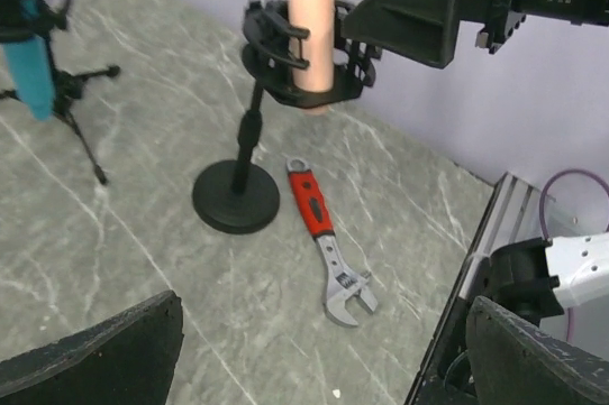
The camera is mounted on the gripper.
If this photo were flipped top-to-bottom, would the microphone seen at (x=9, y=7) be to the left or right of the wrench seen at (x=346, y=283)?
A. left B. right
A
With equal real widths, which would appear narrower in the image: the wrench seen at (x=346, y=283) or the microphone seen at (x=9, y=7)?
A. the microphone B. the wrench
B
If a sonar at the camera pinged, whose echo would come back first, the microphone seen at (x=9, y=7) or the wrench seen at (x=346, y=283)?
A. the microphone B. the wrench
A
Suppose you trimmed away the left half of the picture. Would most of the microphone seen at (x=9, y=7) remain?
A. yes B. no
B
